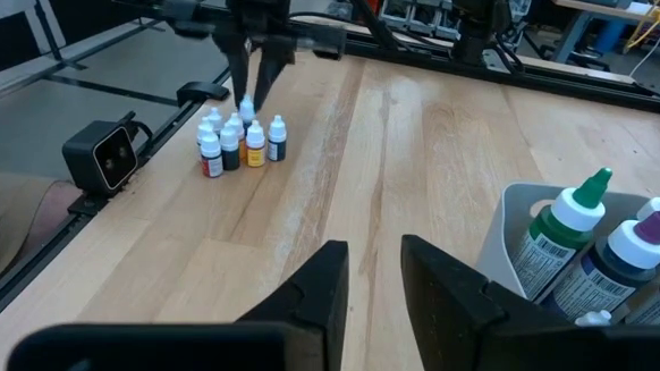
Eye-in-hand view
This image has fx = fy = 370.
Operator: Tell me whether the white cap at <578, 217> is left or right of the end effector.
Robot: Right
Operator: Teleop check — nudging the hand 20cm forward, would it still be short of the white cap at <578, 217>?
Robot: No
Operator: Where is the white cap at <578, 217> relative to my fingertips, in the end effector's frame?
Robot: Right: 13.8cm / down: 4.3cm / forward: 11.0cm
